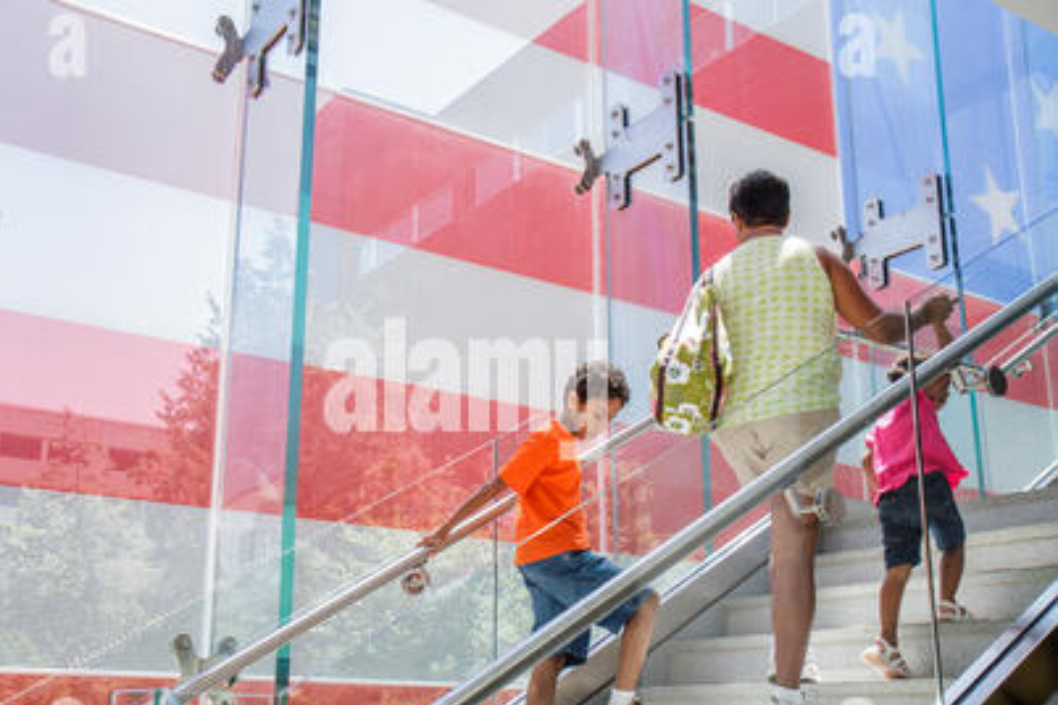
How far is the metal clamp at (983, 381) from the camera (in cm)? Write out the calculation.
Endpoints: (952, 380), (1008, 380)
Actual size ≈ 16.0 cm
Size in pixels = 1008 - 952 = 56 px
Focal length ≈ 1120 px
Distance from the camera = focal length × actual size / size in pixels = 1120 × 16.0 / 56 = 320.0 cm
